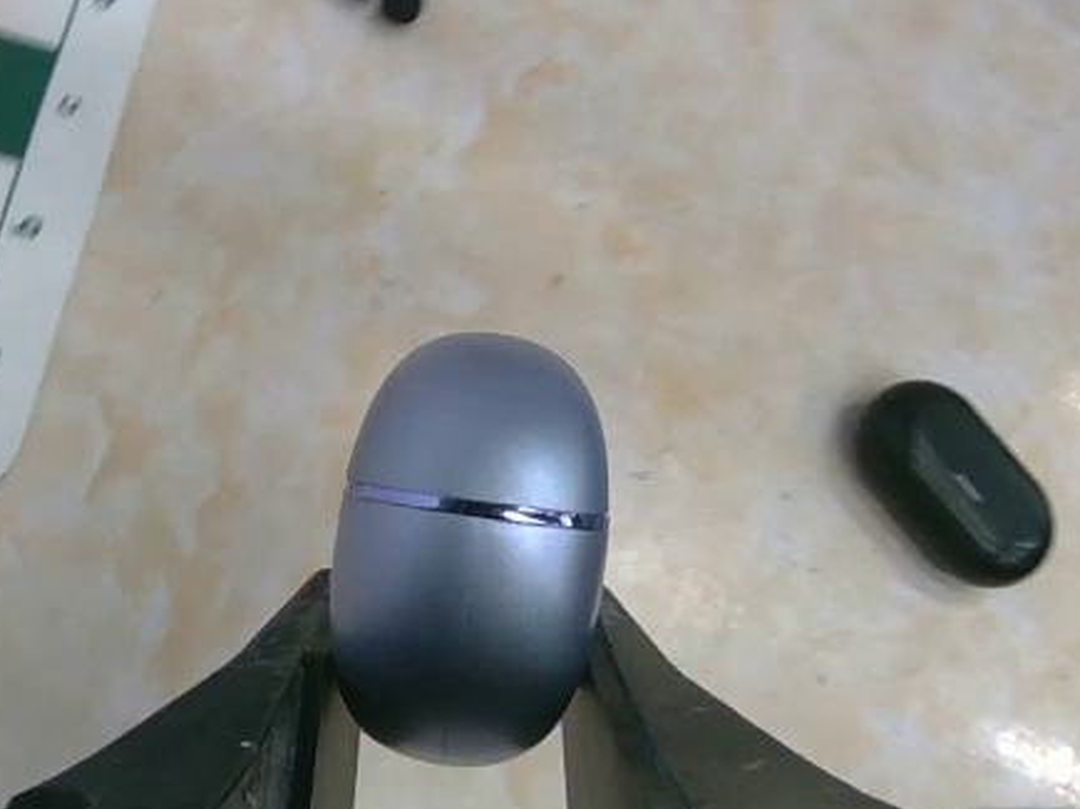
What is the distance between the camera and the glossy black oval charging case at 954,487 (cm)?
30.0 centimeters.
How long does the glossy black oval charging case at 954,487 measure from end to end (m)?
0.065 meters.
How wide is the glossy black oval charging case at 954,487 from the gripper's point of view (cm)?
3.8 centimeters.
